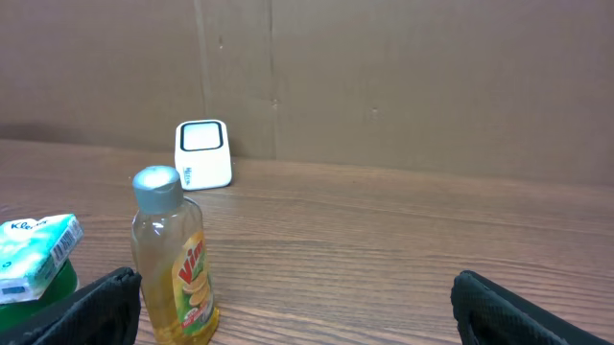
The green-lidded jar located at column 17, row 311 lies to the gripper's left.
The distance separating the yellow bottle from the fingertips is 16.5 cm.
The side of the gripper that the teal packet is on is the left.
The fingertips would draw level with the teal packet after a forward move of 11.4 cm.
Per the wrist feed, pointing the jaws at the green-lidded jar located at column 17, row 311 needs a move down.
